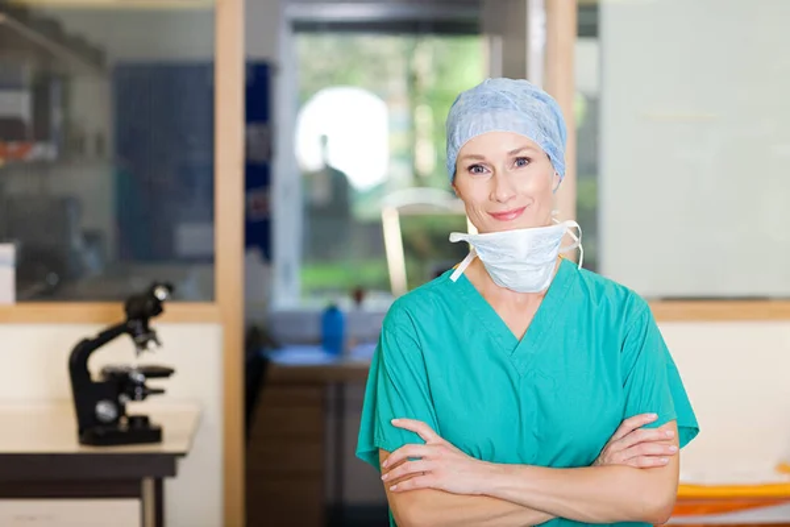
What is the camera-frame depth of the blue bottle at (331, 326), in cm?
464.8
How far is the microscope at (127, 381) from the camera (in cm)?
268.6
